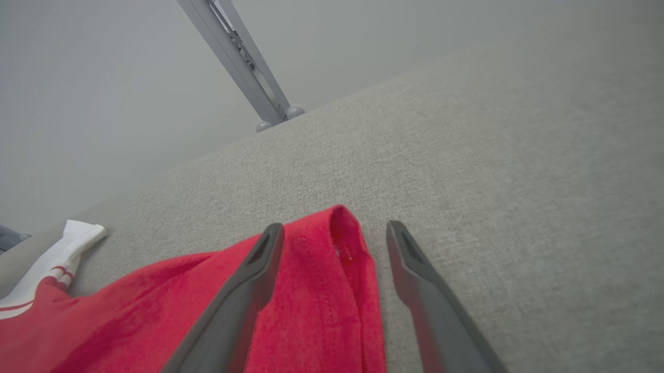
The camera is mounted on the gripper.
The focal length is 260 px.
Question: Work out how far the spot at pixel (44, 210) is from the camera's viewpoint. No need to be exact.
Answer: About 0.65 meters.

Question: Where along the depth axis is the spot at pixel (50, 171), counting from the camera? No need to be exact.
Answer: About 0.56 meters.

Question: Can you tell how far the spot at pixel (357, 144) is from the camera? No need to be exact.
Answer: About 0.18 meters.

Question: Estimate how far from the lens the spot at pixel (203, 335) is. No need to be exact.
Answer: About 0.06 meters.

Question: Distance of the spot at pixel (157, 75) from the lens? No need to be exact.
Answer: About 0.44 meters.

